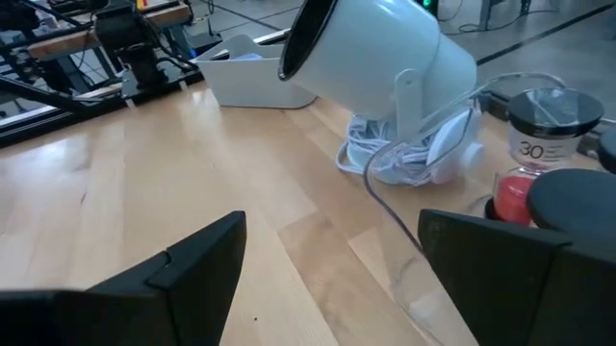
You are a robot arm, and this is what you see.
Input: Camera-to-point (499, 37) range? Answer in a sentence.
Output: Looking through the camera, point (499, 37) is about 2.709 metres away.
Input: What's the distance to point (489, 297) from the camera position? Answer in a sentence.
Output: The depth of point (489, 297) is 0.073 metres.
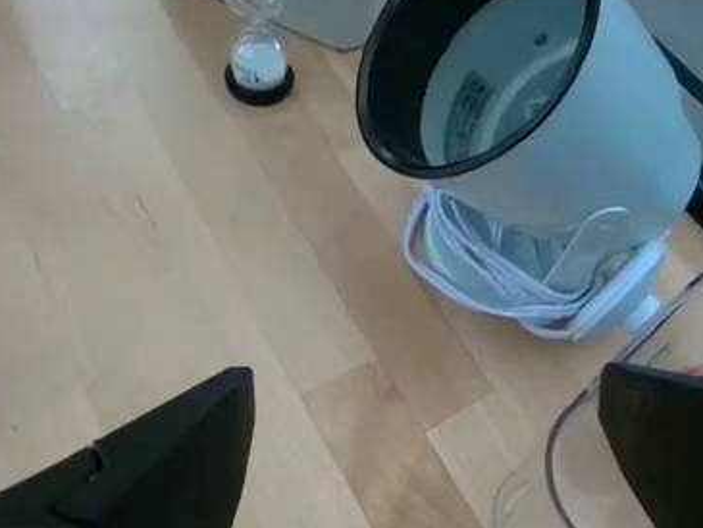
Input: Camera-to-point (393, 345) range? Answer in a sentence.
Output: Looking through the camera, point (393, 345) is about 0.345 metres away.
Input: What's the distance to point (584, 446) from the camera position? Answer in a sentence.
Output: The depth of point (584, 446) is 0.325 metres.
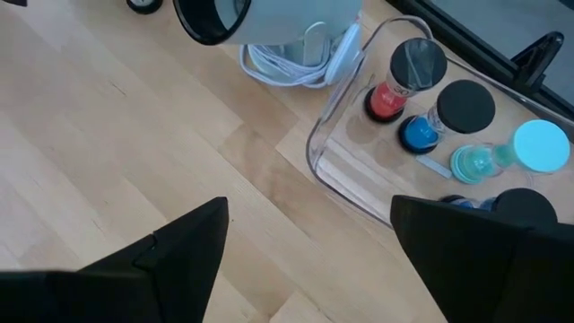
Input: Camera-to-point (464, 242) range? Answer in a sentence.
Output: Looking through the camera, point (464, 242) is about 0.070 metres away.
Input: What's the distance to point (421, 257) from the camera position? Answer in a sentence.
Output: The depth of point (421, 257) is 0.089 metres.
